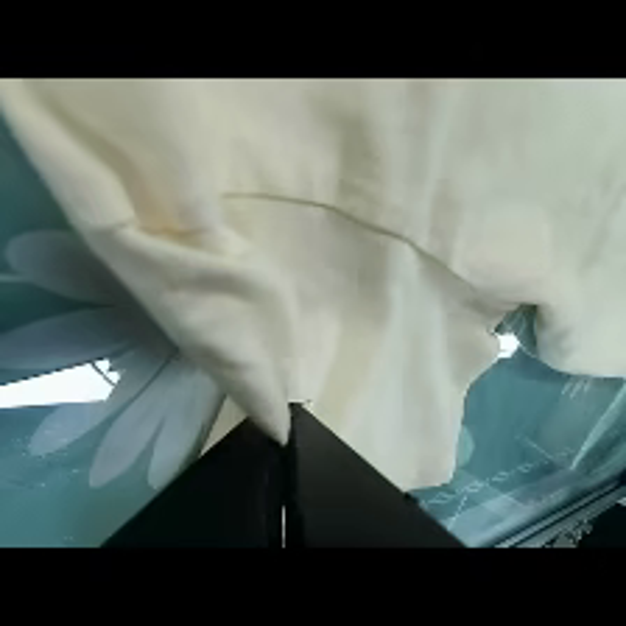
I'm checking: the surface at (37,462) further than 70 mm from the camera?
yep
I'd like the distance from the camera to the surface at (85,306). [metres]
Depth: 0.145 m.
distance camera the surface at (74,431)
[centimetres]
Roughly 16.0 cm from the viewpoint.
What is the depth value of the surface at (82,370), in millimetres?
Estimated at 153 mm.
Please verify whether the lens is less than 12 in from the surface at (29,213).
yep
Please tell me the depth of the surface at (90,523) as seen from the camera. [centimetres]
It's 17.9 cm away.
